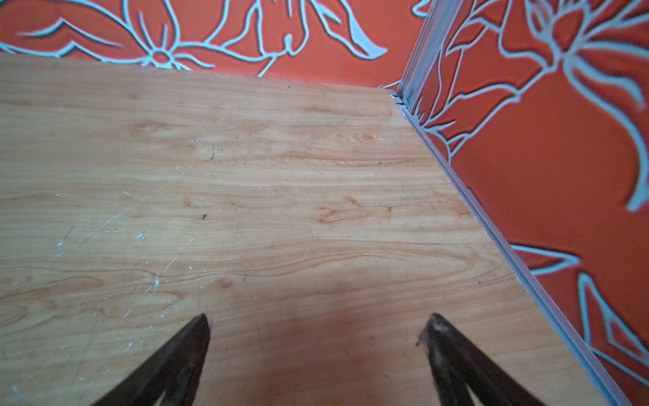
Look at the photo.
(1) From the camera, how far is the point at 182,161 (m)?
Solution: Approximately 0.24 metres.
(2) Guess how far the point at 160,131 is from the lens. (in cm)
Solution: I'd say 27 centimetres.
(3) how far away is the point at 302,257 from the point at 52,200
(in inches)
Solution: Estimated: 8 inches.
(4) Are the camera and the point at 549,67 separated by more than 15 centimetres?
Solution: Yes.
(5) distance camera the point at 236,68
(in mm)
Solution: 409 millimetres from the camera.
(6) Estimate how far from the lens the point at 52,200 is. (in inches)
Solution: 7 inches from the camera.
